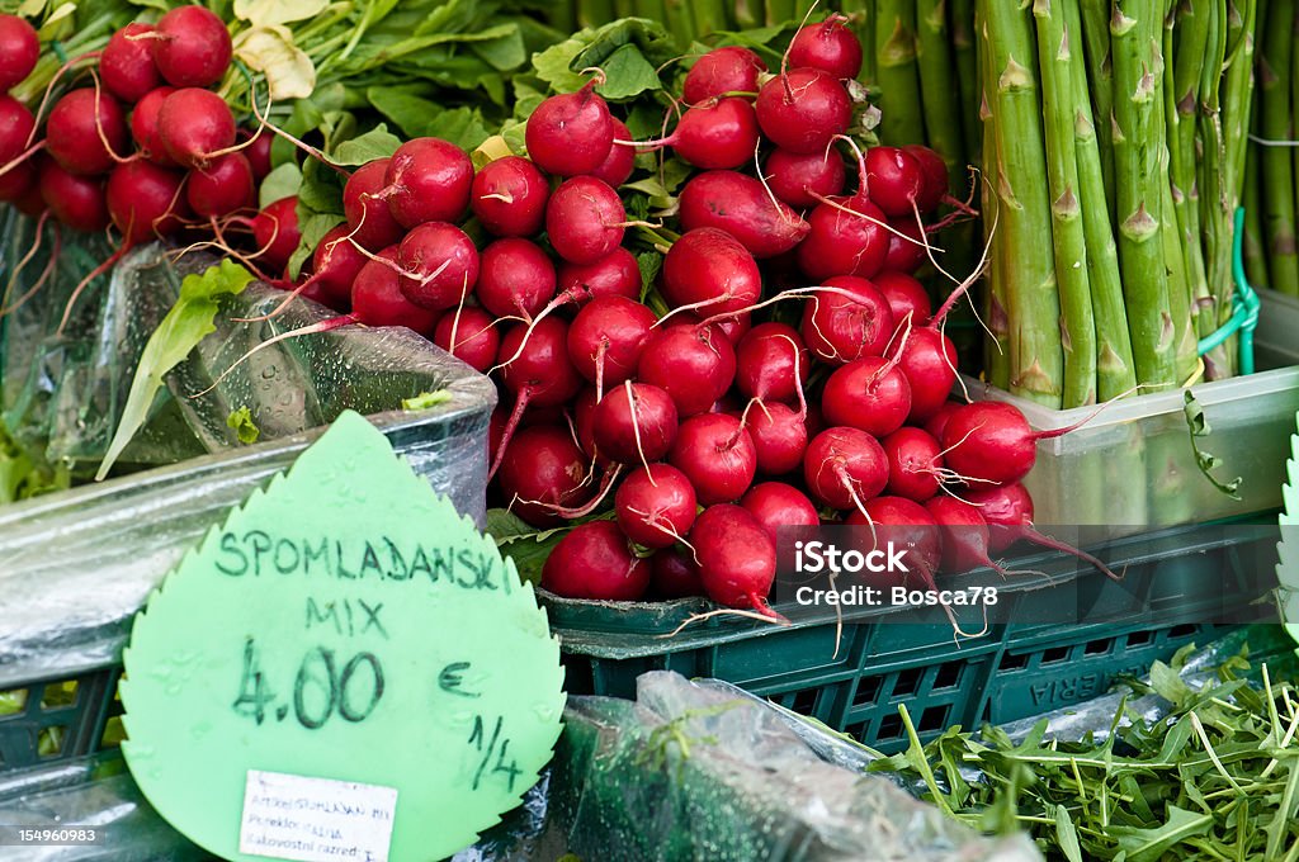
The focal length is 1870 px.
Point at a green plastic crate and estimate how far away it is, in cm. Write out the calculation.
Pixel: (926, 647)
Edge pixels: (568, 683), (1269, 605)
Apparent size = √((1269 − 568)² + (683 − 605)²) = 705 px
Real size ≈ 22.6 cm
Distance from the camera = focal length × real size / apparent size = 1870 × 22.6 / 705 = 59.9 cm
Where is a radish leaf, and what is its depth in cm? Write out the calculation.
Pixel: (173, 345)
Edge pixels: (95, 478), (227, 260)
Apparent size = √((227 − 95)² + (478 − 260)²) = 255 px
Real size ≈ 8.8 cm
Distance from the camera = focal length × real size / apparent size = 1870 × 8.8 / 255 = 64.5 cm
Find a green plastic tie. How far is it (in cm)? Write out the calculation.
Pixel: (1241, 304)
Edge pixels: (1241, 373), (1242, 208)
Apparent size = √((1242 − 1241)² + (373 − 208)²) = 165 px
Real size ≈ 6.0 cm
Distance from the camera = focal length × real size / apparent size = 1870 × 6.0 / 165 = 68.0 cm
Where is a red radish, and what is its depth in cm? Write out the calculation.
Pixel: (1020, 524)
Edge pixels: (967, 491), (1120, 579)
Apparent size = √((1120 − 967)² + (579 − 491)²) = 177 px
Real size ≈ 5.8 cm
Distance from the camera = focal length × real size / apparent size = 1870 × 5.8 / 177 = 61.3 cm
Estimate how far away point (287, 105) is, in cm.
73.0
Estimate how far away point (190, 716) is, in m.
0.493
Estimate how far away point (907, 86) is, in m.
0.669
